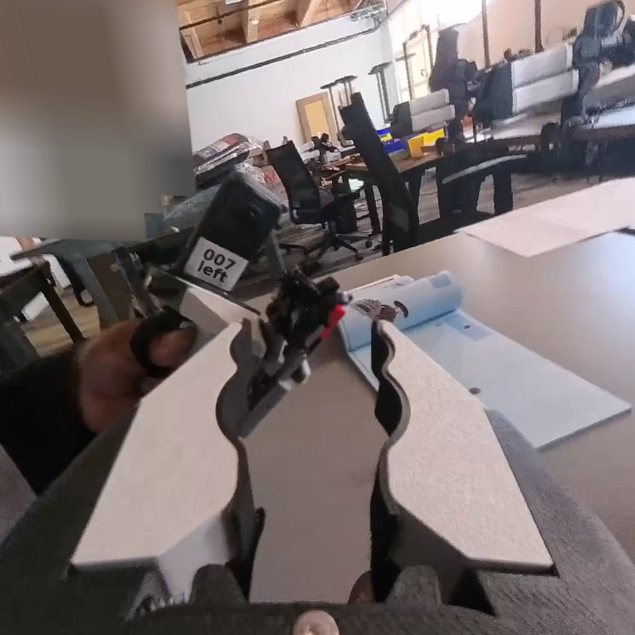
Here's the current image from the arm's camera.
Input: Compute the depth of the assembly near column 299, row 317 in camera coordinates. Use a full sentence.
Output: The assembly near column 299, row 317 appears at a camera distance of 170 millimetres.
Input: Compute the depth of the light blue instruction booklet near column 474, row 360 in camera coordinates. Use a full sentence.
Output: The light blue instruction booklet near column 474, row 360 appears at a camera distance of 337 millimetres.
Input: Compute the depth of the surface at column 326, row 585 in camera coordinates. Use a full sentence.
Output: The surface at column 326, row 585 appears at a camera distance of 194 millimetres.
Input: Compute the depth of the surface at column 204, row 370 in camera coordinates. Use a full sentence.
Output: The surface at column 204, row 370 appears at a camera distance of 104 millimetres.
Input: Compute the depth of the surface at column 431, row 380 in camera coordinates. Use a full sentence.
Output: The surface at column 431, row 380 appears at a camera distance of 103 millimetres.
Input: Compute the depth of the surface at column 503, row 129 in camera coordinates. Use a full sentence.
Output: The surface at column 503, row 129 appears at a camera distance of 1685 millimetres.
